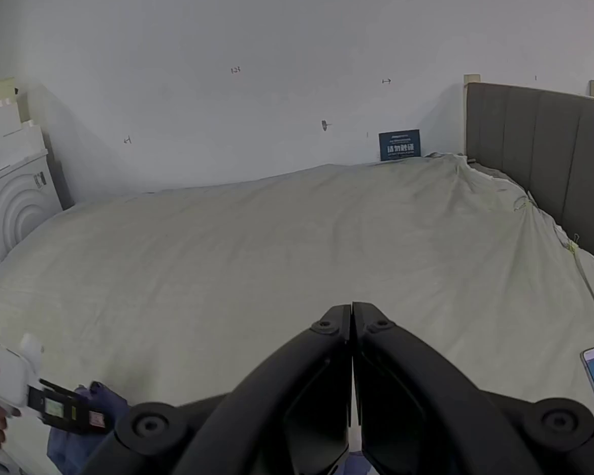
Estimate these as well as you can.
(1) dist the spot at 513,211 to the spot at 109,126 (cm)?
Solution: About 172.1 cm.
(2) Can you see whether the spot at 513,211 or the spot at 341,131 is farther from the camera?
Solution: The spot at 341,131.
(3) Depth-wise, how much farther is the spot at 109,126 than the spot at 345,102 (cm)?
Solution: About 17.9 cm.
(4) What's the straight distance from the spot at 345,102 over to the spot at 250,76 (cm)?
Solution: About 41.5 cm.
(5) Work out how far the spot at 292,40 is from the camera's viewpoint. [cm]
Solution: About 95.9 cm.
